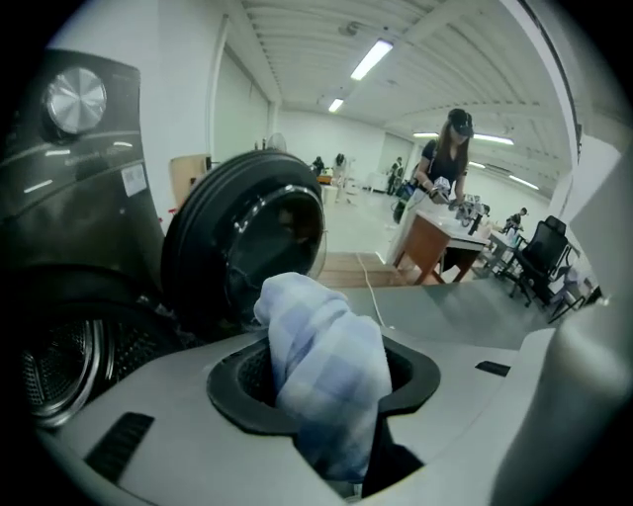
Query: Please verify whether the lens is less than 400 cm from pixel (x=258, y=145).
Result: yes
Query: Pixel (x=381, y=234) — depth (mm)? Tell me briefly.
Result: Pixel (x=381, y=234) is at a depth of 2403 mm.
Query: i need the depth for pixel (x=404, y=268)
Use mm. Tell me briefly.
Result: Looking through the camera, pixel (x=404, y=268) is about 1322 mm away.
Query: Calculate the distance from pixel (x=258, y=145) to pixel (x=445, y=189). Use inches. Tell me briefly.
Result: The distance separating pixel (x=258, y=145) and pixel (x=445, y=189) is roughly 118.3 in.
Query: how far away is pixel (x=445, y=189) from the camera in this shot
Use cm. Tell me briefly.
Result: From the lens, pixel (x=445, y=189) is about 81.7 cm away.
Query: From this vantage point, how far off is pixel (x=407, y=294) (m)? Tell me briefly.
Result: From the viewpoint of this photo, pixel (x=407, y=294) is 0.931 m away.
